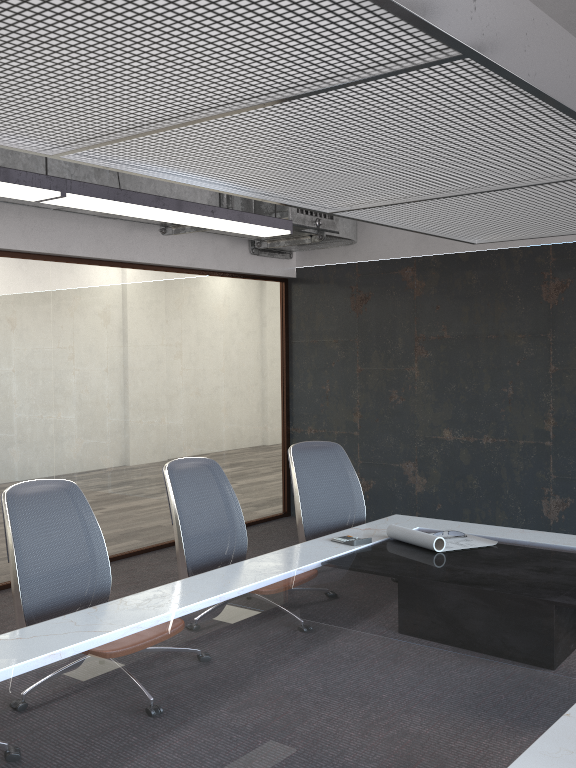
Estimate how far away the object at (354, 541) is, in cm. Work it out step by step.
Endpoints: (331, 538), (371, 542)
Real span ≈ 19.7 cm
Span in the image = √((371 − 331)² + (542 − 538)²) = 40 px
Focal length ≈ 890 px
Distance from the camera = focal length × real span ÷ span in the image = 890 × 19.7 ÷ 40 = 438.3 cm
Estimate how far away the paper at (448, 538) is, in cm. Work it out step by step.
Endpoints: (386, 532), (496, 544)
Real span ≈ 53.3 cm
Span in the image = √((496 − 386)² + (544 − 532)²) = 111 px
Distance from the camera = focal length × real span ÷ span in the image = 890 × 53.3 ÷ 111 = 427.4 cm
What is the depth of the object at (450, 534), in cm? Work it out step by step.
Endpoints: (434, 532), (466, 535)
Real span ≈ 15.8 cm
Span in the image = √((466 − 434)² + (535 − 532)²) = 32 px
Distance from the camera = focal length × real span ÷ span in the image = 890 × 15.8 ÷ 32 = 439.4 cm
